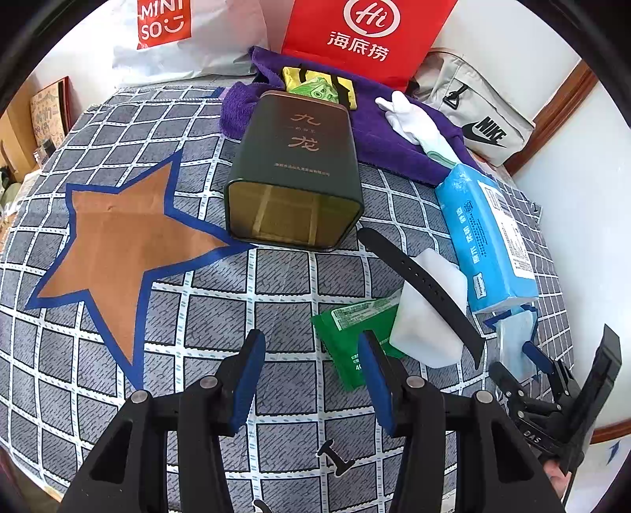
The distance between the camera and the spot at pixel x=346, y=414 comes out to 13.8 centimetres.
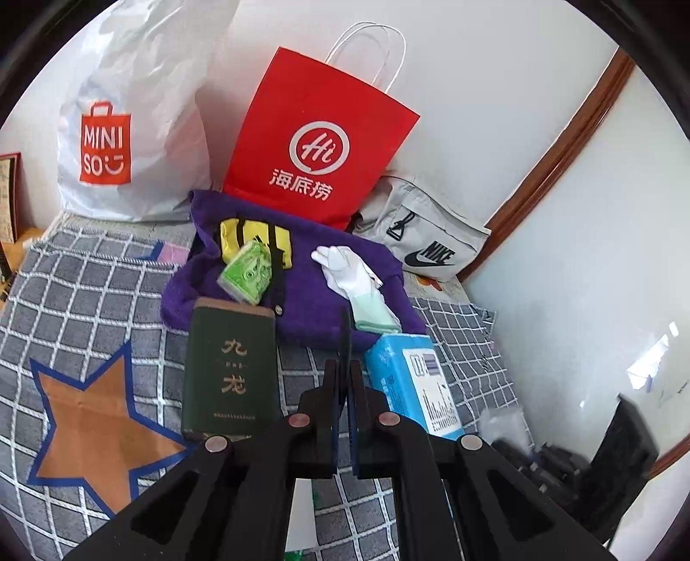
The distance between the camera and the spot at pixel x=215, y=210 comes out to 32.3 centimetres.
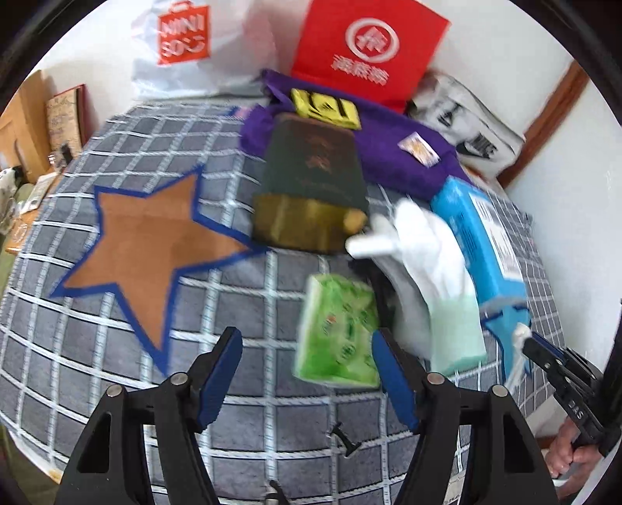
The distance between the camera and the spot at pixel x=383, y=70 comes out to 29.0 centimetres.
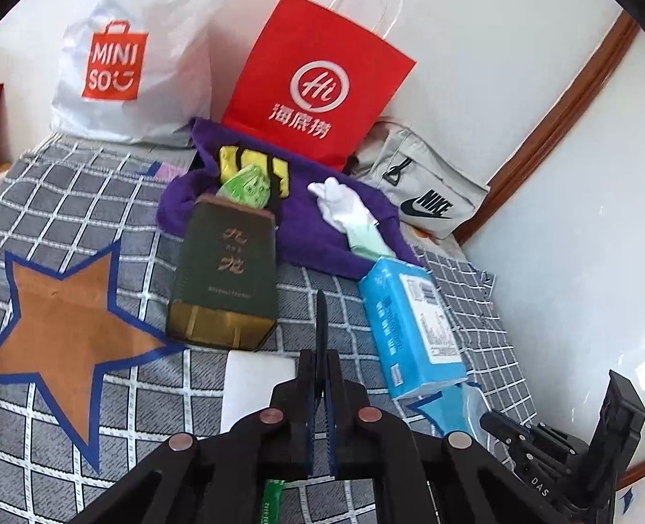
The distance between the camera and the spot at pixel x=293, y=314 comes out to 29.1 centimetres.
